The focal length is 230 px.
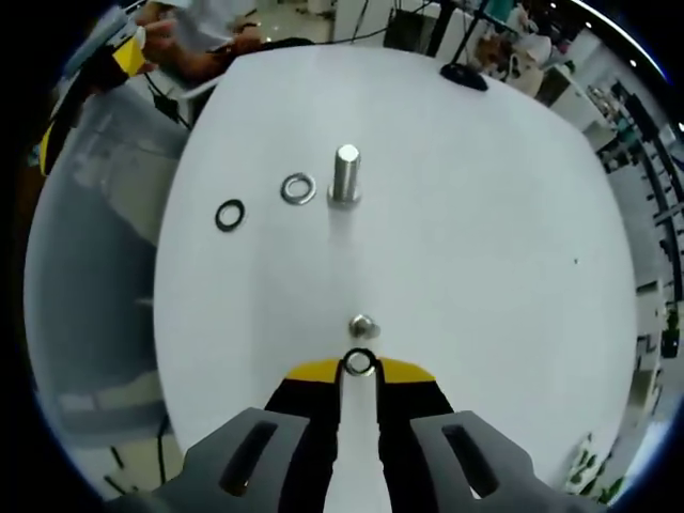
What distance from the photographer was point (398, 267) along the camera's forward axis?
19.9 cm

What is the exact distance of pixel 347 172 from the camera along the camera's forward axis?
0.521 ft

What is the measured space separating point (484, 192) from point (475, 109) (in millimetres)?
186

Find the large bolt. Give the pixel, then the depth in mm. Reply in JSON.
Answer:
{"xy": [344, 174], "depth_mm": 162}

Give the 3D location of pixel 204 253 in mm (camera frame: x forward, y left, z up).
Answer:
(187, 140, 7)

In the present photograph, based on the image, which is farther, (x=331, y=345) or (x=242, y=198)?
(x=242, y=198)

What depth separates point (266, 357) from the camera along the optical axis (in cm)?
17.1

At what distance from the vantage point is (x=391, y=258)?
20.0 centimetres

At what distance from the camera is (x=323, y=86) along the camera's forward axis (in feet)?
0.832

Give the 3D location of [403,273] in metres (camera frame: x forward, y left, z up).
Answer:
(0.198, -0.048, -0.011)

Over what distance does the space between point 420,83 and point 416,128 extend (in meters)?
0.133

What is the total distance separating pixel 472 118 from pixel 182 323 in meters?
0.468

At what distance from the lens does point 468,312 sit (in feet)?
0.637

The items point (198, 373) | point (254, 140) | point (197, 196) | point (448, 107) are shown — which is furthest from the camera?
point (448, 107)

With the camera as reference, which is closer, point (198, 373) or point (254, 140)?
point (198, 373)

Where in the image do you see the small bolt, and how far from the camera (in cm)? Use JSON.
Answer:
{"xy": [363, 324], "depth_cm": 18.3}

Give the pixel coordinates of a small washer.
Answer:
[360, 364]

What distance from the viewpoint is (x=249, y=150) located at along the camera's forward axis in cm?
21.7

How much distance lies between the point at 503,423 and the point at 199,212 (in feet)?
1.372

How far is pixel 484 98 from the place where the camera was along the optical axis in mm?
294
